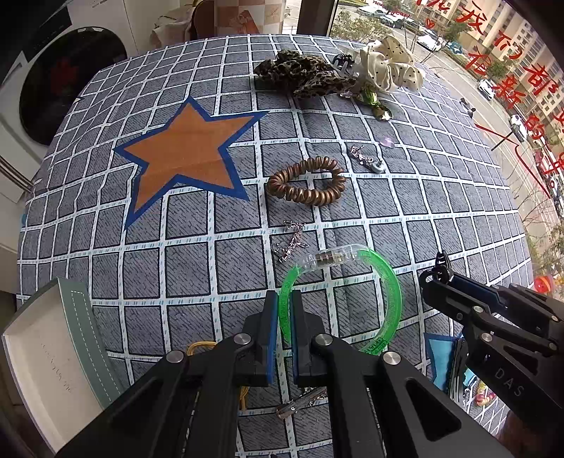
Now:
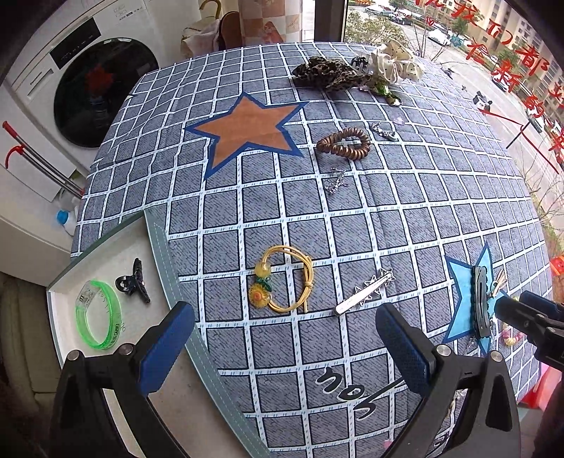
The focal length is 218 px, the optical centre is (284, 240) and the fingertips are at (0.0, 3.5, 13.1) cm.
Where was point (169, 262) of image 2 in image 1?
[92, 333]
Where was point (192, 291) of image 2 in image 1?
[122, 370]
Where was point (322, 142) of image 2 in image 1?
[276, 179]
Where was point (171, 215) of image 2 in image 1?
[93, 273]
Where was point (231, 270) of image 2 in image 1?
[158, 355]
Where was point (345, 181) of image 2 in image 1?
[303, 240]
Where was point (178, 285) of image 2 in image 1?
[105, 363]
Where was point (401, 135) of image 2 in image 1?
[388, 163]
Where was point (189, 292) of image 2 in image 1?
[119, 371]
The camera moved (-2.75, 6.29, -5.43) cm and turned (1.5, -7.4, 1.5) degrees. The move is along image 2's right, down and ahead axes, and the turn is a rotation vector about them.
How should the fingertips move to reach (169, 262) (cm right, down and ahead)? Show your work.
Same point in image 1: (92, 333)
Lens distortion: too large to triangulate
Depth ≈ 17.7 cm
Right of the camera ≈ -10.4 cm
Down from the camera ≈ 2.0 cm
From the fingertips = (right, down, depth) - fingertips = (-10.4, 2.0, 17.7) - (0.0, 3.5, 13.1) = (-10.4, -1.5, 4.6) cm
Between the fingers? no
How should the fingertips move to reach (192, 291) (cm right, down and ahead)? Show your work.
Same point in image 1: (122, 370)
Lens distortion: too large to triangulate
Depth ≈ 18.1 cm
Right of the camera ≈ -8.3 cm
Down from the camera ≈ 4.6 cm
From the fingertips = (right, down, depth) - fingertips = (-8.3, 4.6, 18.1) - (0.0, 3.5, 13.1) = (-8.3, 1.1, 5.0) cm
Between the fingers? no
